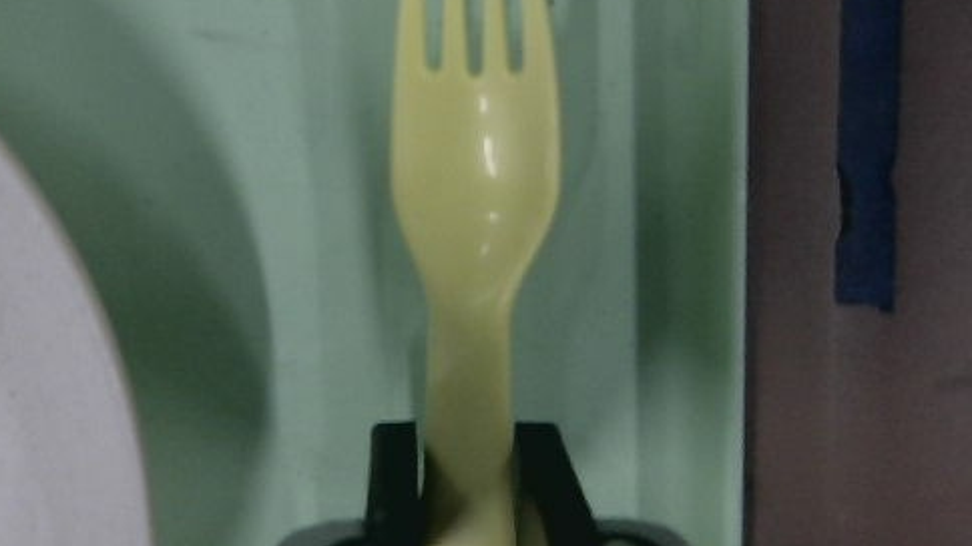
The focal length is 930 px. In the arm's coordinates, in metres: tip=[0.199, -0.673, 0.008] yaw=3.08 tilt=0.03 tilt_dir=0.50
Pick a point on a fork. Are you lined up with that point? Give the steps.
Fork: at (476, 131)
Spot straight below the gripper: (468, 489)
Offset right in the image ≈ 0.001 m
Offset up in the image ≈ 0.062 m
Image right, in the arm's axes = (cos(yaw), sin(yaw)) = (cos(3.08), sin(3.08)) = (-0.998, 0.062)
Image up, in the arm's axes = (-sin(yaw), cos(yaw)) = (-0.062, -0.998)
Move = offset right × image right + offset up × image up = 0.001 × (-0.998, 0.062) + 0.062 × (-0.062, -0.998) = (-0.005, -0.062) m
Target = tip + move = (0.199, -0.673) + (-0.005, -0.062) = (0.194, -0.735) m
Distance to move = √((-0.005)² + (-0.062)²) = 0.062 m
Lined up (within 0.02 m)? 0.062 ≥ 0.02, so no
